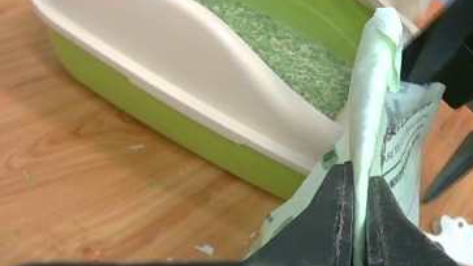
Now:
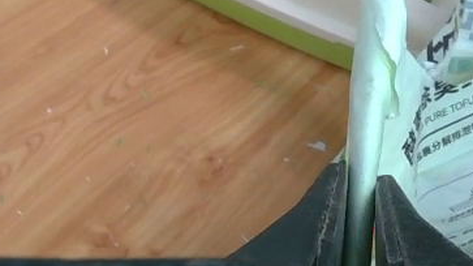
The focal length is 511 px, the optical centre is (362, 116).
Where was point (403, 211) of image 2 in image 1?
on the gripper
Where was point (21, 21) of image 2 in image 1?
out of view
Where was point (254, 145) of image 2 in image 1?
[138, 241]
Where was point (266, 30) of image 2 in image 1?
[170, 133]
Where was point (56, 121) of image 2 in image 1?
out of view
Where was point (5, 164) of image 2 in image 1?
out of view
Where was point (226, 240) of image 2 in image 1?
out of view
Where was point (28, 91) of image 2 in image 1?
out of view
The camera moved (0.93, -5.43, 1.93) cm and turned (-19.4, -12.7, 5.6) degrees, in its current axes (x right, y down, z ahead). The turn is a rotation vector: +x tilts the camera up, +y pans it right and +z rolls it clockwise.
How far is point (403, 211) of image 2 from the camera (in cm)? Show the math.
In image 1: it moves with the camera, so can't triangulate
Estimated depth ≈ 10.7 cm
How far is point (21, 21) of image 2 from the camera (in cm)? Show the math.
In image 1: out of view, so can't triangulate
Estimated depth ≈ 41.3 cm
